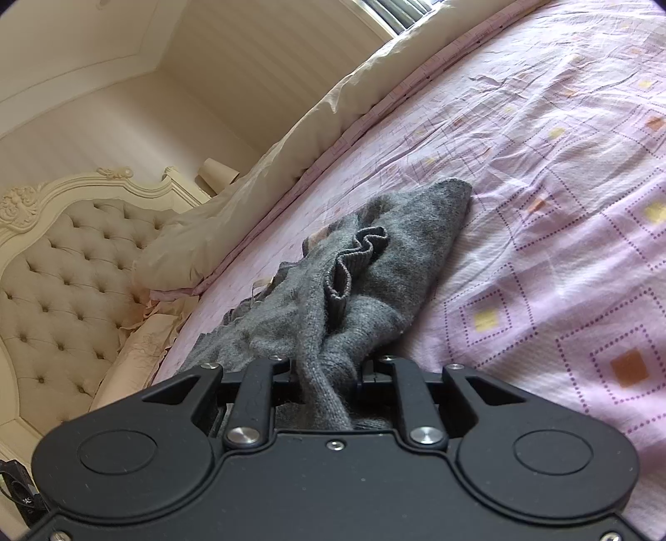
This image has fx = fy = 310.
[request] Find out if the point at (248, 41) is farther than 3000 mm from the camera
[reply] no
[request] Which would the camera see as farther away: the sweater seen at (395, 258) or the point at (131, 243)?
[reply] the point at (131, 243)
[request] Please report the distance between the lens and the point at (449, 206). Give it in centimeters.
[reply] about 14.0 cm
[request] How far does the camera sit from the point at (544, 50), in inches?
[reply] about 7.6 in
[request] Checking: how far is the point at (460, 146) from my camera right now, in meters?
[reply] about 0.209 m
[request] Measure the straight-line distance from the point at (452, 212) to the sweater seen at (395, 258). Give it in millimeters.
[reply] about 39 mm
